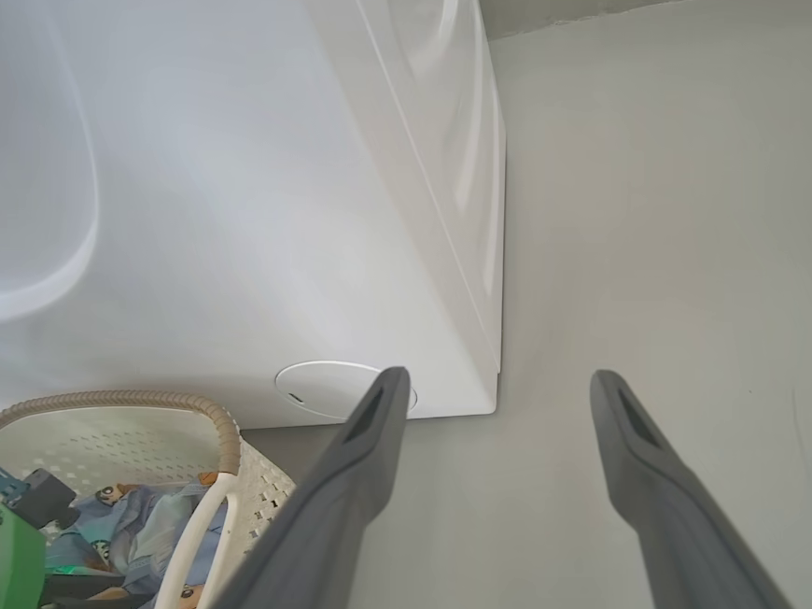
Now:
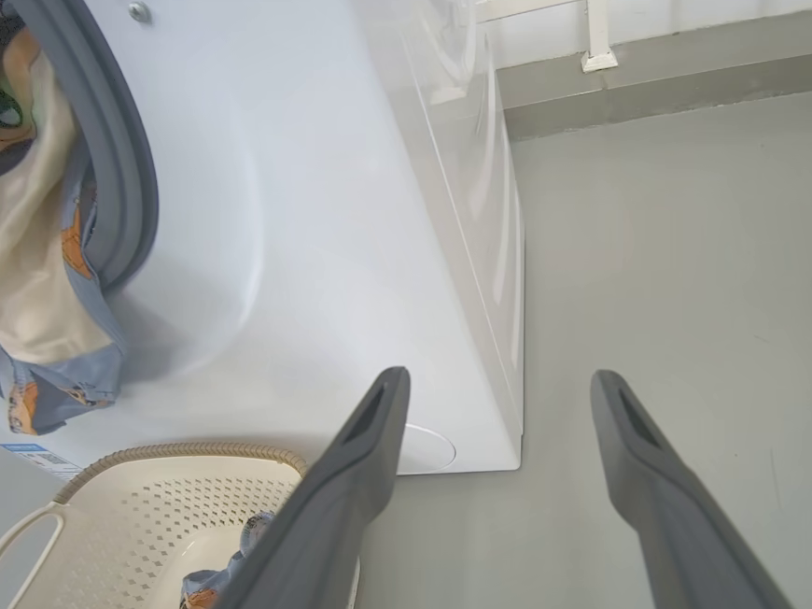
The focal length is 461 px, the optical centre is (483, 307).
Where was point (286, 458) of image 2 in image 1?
[201, 407]
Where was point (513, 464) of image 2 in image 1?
[489, 408]
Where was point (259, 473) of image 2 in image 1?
[178, 424]
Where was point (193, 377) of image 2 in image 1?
[69, 312]
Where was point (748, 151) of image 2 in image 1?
[767, 44]
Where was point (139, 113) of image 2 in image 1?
out of view
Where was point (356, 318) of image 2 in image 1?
[248, 222]
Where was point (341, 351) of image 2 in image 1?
[242, 272]
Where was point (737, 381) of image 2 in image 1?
[753, 307]
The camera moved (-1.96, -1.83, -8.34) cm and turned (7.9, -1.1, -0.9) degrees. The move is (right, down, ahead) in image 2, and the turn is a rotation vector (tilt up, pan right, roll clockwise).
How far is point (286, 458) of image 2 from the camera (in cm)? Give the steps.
Same point in image 1: (201, 407)
Lens distortion: small
Corrected for the turn = (201, 407) rotated by (-7.9, 1.1, 0.9) degrees = (200, 470)
Shift in x = 200 − 286 = -86 px
Pixels from centre = 200 − 483 = -283 px
Depth = (focal length × move right − pixels from centre × move ahead) ÷ shift = (461 × (-1.96) − (-283) × (-8.34)) ÷ (-86) = (-903.56 − 2360.22) ÷ (-86) = -3263.78 ÷ (-86) = 38.0 cm
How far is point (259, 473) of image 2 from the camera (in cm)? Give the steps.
Same point in image 1: (178, 424)
Lens distortion: small
Corrected for the turn = (178, 424) rotated by (-7.9, 1.1, 0.9) degrees = (175, 488)
Shift in x = 175 − 259 = -84 px
Pixels from centre = 175 − 483 = -308 px
Depth = (focal length × move right − pixels from centre × move ahead) ÷ shift = (461 × (-1.96) − (-308) × (-8.34)) ÷ (-84) = (-903.56 − 2568.72) ÷ (-84) = -3472.28 ÷ (-84) = 41.3 cm
